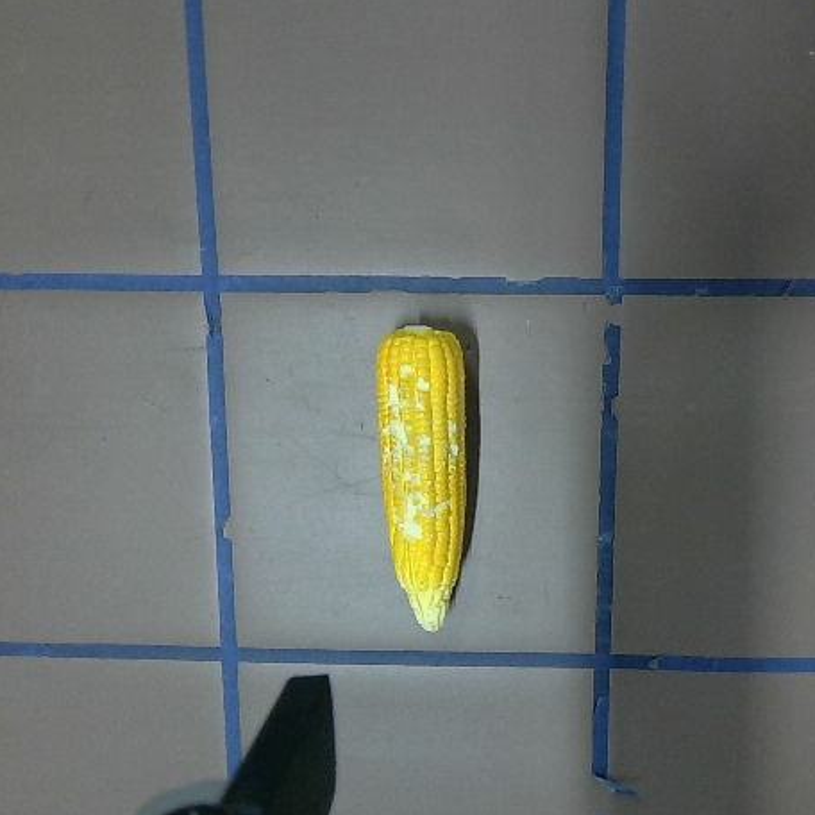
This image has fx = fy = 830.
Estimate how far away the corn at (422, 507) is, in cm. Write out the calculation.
Actual size ≈ 18.7 cm
Edges: (419, 325), (425, 629)
Size in pixels = √((425 − 419)² + (629 − 325)²) = 304 px
Depth = focal length × actual size / size in pixels = 830 × 18.7 / 304 = 51.1 cm
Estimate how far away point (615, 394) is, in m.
0.50
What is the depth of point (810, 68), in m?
0.47
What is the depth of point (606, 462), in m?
0.51
